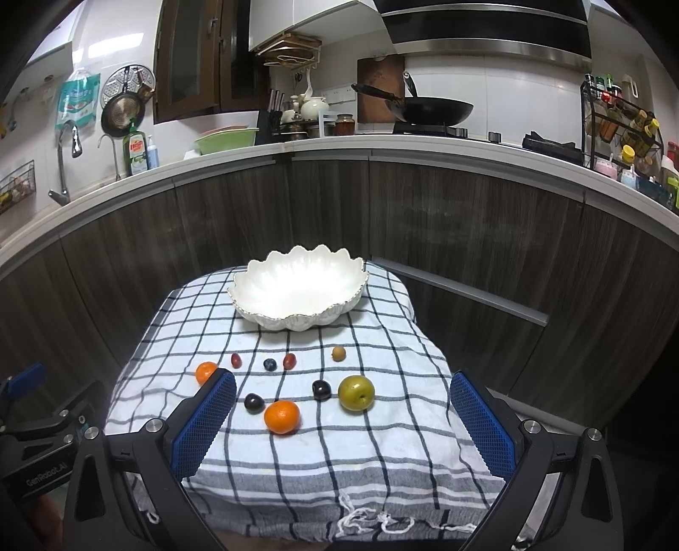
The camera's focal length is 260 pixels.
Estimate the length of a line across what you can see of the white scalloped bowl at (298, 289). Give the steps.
True span ≈ 27.4 cm
Edges: (234, 304), (366, 271)
Span in pixels = sqrt((366 - 234)^2 + (304 - 271)^2) = 136 px
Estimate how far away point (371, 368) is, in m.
0.387
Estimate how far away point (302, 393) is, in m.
0.352
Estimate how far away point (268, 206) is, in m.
0.923
